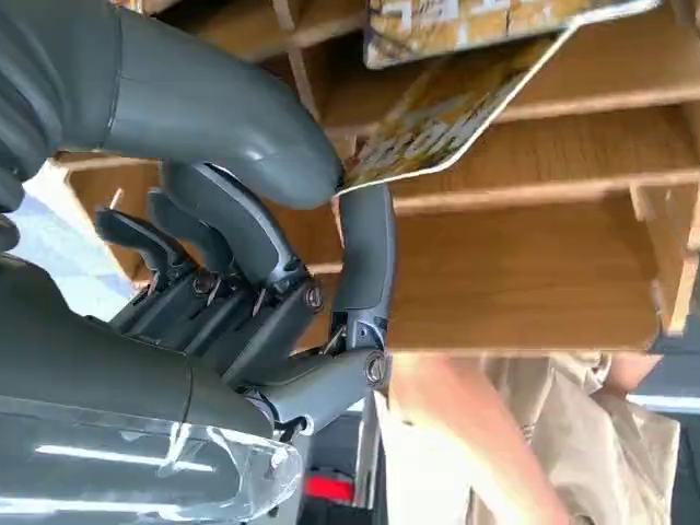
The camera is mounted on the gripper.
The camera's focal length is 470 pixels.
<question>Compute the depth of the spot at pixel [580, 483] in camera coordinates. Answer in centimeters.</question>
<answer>64.2cm</answer>
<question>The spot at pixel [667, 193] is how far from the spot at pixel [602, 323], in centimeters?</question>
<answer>4.5cm</answer>
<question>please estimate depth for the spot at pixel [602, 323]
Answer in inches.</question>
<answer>6.2in</answer>
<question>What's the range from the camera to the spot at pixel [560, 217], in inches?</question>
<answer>7.3in</answer>
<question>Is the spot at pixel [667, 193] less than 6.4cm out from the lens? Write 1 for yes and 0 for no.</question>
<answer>0</answer>
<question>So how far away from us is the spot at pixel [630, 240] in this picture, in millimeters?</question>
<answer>171mm</answer>
